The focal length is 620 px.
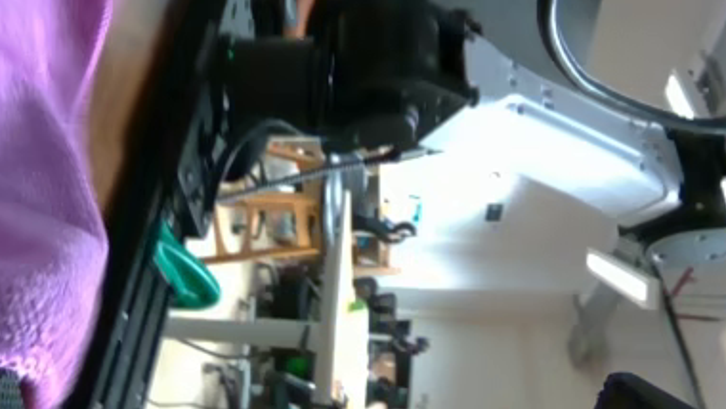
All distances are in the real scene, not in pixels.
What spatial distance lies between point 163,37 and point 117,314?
170mm

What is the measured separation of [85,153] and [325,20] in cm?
17.8

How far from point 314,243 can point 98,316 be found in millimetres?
2265

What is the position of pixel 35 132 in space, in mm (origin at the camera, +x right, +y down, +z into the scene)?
(-117, -26, 210)

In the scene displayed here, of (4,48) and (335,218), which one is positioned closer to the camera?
(4,48)

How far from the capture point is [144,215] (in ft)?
0.945

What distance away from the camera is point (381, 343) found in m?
4.237

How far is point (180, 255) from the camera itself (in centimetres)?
30.0

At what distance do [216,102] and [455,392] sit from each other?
479.4 cm

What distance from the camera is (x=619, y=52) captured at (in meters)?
3.652

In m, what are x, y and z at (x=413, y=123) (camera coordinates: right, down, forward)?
(0.027, -0.046, 0.352)

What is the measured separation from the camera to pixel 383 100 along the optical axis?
348 millimetres

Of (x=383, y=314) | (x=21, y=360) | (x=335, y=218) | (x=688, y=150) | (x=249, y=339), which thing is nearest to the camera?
(x=21, y=360)

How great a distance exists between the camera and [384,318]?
472.6 cm

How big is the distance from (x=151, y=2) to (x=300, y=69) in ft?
0.304

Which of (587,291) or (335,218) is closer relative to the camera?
(335,218)

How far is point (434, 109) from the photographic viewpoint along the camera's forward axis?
0.356 meters

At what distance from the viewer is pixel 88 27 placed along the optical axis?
260 mm

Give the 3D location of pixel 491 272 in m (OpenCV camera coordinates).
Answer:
(1.027, 0.544, 5.186)

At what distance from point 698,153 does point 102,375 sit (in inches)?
15.27

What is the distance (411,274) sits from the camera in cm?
520.9

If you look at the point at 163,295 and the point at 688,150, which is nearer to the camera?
the point at 163,295

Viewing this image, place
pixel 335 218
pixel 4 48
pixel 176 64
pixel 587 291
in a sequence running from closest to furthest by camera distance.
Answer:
pixel 4 48 < pixel 176 64 < pixel 335 218 < pixel 587 291
